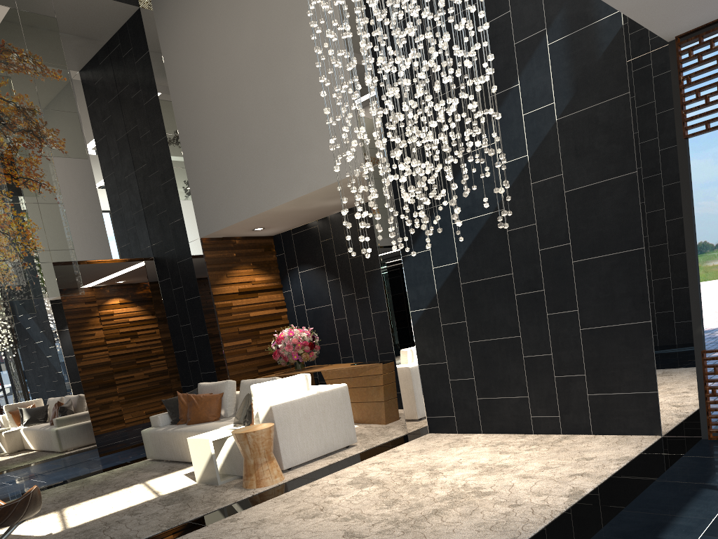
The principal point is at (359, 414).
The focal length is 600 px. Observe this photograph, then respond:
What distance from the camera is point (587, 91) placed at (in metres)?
4.60

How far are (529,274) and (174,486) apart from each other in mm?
3925

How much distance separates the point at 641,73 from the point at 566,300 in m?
1.69

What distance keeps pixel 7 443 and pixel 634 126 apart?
25.9 feet

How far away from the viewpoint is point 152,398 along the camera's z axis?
491 inches

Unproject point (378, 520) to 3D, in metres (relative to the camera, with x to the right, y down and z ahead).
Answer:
(0.13, 0.69, 3.96)

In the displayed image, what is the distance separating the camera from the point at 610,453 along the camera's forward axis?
458cm

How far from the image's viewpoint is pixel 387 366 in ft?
24.4

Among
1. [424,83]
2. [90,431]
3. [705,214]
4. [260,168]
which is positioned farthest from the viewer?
[90,431]

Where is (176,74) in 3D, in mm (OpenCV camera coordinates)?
(-2414, -4501, 7991)

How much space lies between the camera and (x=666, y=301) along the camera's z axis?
15.0 feet

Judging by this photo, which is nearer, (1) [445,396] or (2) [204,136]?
(1) [445,396]

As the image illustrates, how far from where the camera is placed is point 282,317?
9483 mm

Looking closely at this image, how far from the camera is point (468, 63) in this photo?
3918 mm

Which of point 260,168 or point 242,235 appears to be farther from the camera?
point 242,235

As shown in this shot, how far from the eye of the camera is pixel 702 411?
14.8 ft

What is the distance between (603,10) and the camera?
14.5ft

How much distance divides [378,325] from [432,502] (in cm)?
455

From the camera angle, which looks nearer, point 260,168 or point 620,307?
point 620,307

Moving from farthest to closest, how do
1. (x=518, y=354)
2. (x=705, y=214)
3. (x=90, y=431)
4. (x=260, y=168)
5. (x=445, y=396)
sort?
(x=90, y=431) → (x=260, y=168) → (x=445, y=396) → (x=518, y=354) → (x=705, y=214)

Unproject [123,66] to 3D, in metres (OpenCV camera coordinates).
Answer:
(-3.43, -5.07, 8.80)

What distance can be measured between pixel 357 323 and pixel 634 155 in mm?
4614

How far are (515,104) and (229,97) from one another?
13.0ft
